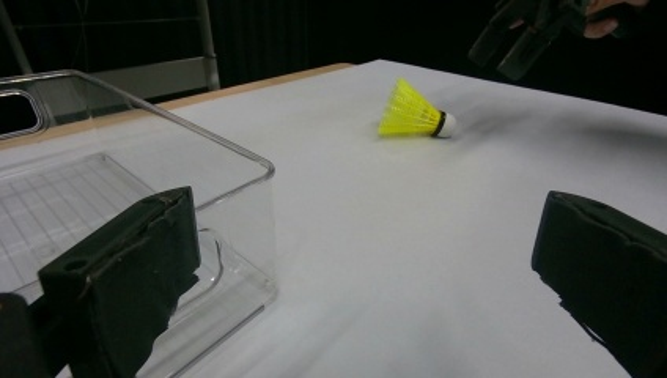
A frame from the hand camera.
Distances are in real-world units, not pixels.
Query: distance from point (310,101) to point (480,196)? Roughly is fine.
Result: 28 cm
Query: What's the range from the camera to point (345,81)? Roughly is fine.
Result: 57 cm
Query: Is the camera closer to point (309,304) than to point (258,98)?
Result: yep
